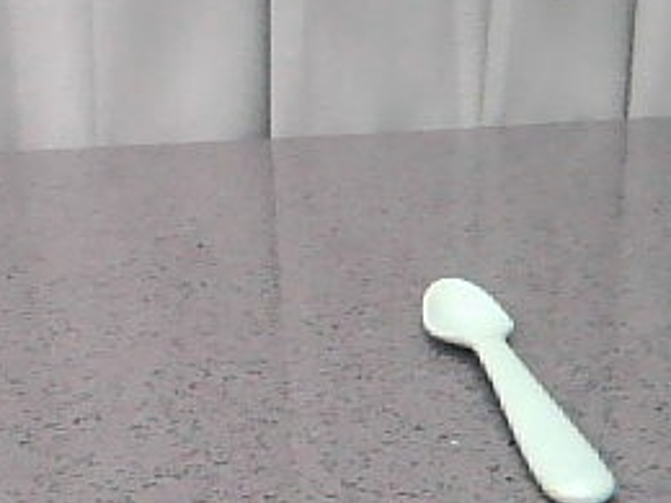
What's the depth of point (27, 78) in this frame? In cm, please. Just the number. 75.6
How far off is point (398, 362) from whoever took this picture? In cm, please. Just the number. 46.7
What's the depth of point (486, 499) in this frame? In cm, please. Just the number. 37.5
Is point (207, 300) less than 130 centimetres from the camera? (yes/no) Yes.
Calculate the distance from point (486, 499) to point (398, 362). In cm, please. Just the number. 10.0
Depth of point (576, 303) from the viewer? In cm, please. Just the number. 51.9
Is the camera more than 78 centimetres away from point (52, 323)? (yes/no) No.
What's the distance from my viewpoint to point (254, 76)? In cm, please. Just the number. 76.9
